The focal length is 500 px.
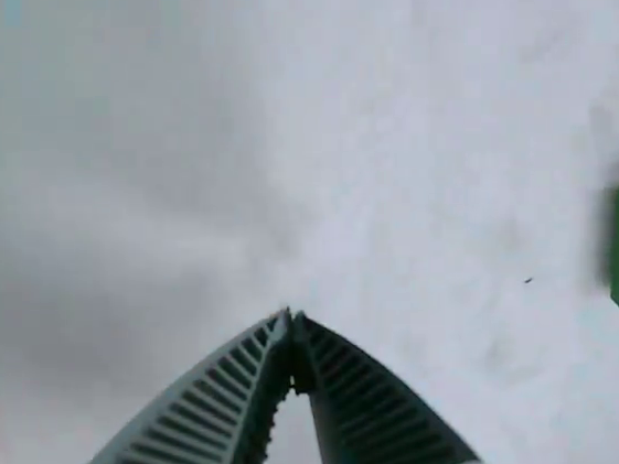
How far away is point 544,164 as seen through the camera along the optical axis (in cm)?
12.7

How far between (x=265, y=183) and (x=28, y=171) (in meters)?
0.061

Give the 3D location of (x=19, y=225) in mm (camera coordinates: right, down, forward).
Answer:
(-78, -2, 138)

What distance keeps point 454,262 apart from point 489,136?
3.7cm

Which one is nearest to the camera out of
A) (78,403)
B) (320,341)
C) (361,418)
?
(361,418)

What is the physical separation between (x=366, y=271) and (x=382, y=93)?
0.165 ft

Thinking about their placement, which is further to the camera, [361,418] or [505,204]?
[505,204]

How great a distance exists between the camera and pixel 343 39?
0.374 ft

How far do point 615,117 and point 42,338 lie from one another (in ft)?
0.562

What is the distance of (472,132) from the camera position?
123mm

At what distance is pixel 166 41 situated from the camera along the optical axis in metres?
0.115

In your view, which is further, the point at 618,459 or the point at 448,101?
the point at 618,459

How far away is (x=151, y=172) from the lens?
13.0 cm

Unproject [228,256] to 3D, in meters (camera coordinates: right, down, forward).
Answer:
(-0.023, 0.007, 0.141)

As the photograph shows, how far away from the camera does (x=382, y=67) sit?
11.6 cm

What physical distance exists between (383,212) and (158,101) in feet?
0.206

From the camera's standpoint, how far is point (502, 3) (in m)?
0.110

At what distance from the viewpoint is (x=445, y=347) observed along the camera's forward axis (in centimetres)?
15.5

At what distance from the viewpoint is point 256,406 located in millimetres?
94

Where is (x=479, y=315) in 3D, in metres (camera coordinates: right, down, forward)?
(0.051, 0.025, 0.149)

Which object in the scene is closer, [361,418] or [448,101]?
[361,418]

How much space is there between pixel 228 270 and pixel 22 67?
2.76 inches

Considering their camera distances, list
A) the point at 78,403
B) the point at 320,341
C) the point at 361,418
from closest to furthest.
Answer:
the point at 361,418, the point at 320,341, the point at 78,403
